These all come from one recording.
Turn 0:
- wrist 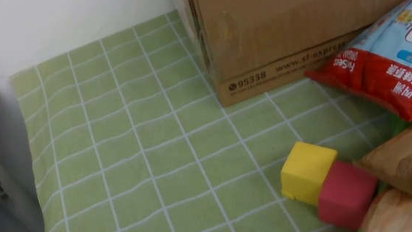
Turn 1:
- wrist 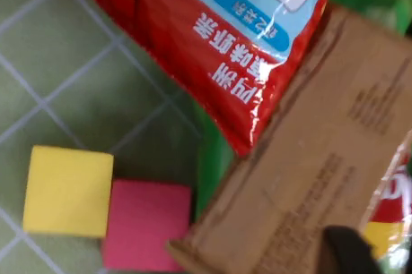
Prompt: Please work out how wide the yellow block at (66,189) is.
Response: 3.5 cm.

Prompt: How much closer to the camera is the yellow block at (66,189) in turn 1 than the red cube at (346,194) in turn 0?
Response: 10.7 cm.

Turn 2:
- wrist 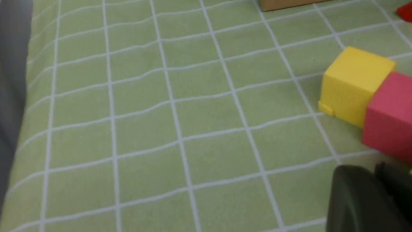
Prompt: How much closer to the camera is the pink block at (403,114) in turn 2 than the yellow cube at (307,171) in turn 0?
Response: 6.6 cm.

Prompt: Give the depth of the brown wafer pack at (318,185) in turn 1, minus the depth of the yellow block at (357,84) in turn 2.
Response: -11.8 cm.

